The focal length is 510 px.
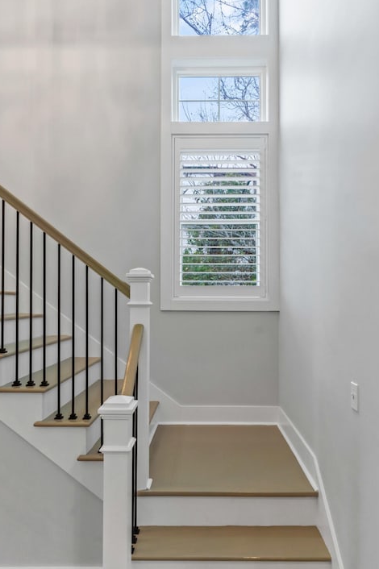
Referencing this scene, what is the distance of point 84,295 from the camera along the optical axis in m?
4.07

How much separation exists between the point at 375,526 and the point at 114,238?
2.87m

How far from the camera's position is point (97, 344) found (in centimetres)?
406

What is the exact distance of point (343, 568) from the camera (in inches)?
87.6

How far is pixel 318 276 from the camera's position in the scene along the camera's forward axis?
265 centimetres

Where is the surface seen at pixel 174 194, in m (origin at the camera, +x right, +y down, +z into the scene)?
(-0.12, -0.72, 4.03)

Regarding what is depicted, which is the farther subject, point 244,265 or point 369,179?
point 244,265

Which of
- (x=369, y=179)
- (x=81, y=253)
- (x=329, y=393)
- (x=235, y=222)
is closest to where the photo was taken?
(x=369, y=179)

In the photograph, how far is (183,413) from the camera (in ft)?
13.3

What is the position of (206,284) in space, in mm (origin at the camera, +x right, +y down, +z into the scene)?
(133, -6, 4036)

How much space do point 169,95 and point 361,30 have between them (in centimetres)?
236

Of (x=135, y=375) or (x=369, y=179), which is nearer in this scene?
(x=369, y=179)

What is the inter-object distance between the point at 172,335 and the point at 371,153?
101 inches

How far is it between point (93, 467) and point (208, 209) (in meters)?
2.10

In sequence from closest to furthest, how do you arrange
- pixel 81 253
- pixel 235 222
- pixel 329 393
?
pixel 329 393
pixel 81 253
pixel 235 222

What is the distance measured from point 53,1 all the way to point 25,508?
3666 millimetres

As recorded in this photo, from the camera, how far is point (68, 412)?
3001 mm

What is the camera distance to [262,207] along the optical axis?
4.00 meters

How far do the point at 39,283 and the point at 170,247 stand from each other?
3.58ft

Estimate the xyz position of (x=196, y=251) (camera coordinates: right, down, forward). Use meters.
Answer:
(0.06, -0.27, 4.04)

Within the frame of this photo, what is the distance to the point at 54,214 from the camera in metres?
4.08

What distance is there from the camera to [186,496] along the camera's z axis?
2.75 metres

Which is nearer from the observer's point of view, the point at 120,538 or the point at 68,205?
the point at 120,538
